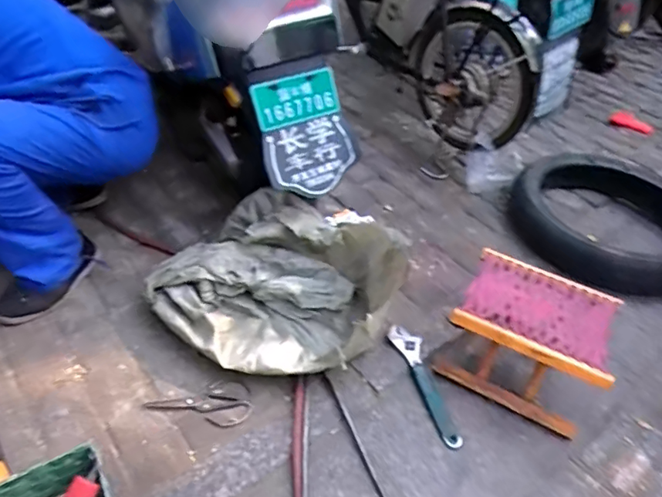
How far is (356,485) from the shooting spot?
2.908 feet

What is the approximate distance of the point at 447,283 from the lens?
130.1 cm

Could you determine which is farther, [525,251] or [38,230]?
[525,251]

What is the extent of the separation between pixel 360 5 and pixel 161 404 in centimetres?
154.2

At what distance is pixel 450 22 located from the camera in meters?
1.54

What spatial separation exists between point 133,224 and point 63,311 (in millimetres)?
292

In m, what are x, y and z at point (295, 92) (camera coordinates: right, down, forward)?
(-0.078, -0.338, 1.090)

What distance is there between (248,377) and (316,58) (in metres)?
0.73

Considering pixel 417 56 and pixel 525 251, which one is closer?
pixel 525 251

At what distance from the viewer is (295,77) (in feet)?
3.55

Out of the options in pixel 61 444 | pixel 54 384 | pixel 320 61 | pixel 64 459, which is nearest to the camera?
pixel 64 459

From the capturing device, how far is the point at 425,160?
1.88 metres

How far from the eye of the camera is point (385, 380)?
3.481 feet

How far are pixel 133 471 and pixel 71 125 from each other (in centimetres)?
67.5

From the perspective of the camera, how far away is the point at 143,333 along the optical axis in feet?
3.66

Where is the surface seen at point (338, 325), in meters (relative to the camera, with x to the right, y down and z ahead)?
(0.016, 0.163, 1.066)

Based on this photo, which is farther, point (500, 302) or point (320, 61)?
point (320, 61)

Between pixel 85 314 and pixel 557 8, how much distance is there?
1.33m

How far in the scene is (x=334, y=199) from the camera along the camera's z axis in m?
1.54

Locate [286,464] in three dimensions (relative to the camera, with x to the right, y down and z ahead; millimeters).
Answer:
(-80, 390, 906)

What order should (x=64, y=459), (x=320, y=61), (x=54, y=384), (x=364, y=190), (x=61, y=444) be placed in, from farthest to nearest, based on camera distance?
1. (x=364, y=190)
2. (x=320, y=61)
3. (x=54, y=384)
4. (x=61, y=444)
5. (x=64, y=459)

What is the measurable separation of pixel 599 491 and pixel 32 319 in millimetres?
1184

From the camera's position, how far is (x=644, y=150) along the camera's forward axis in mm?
2050
